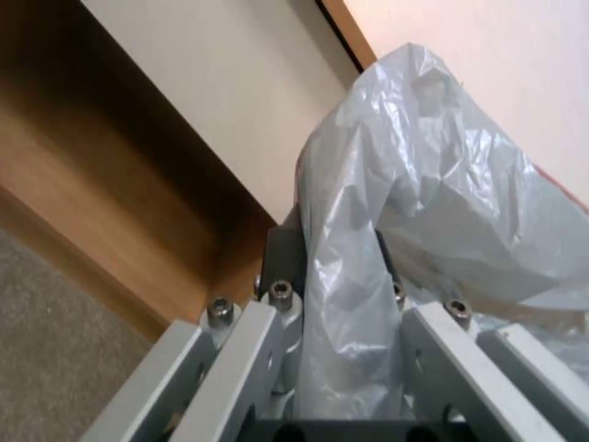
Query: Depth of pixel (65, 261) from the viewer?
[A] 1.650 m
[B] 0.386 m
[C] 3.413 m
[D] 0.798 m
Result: B
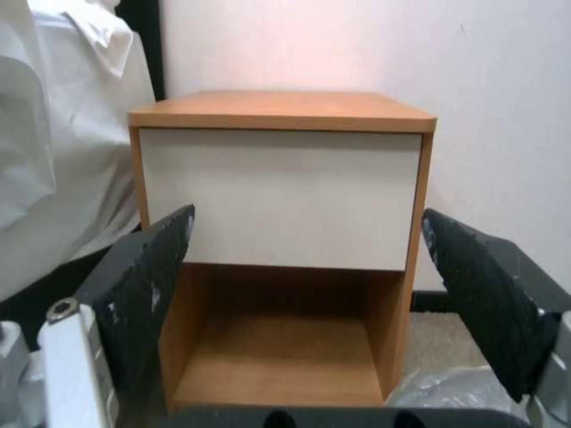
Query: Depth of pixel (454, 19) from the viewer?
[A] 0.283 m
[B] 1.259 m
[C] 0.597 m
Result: C
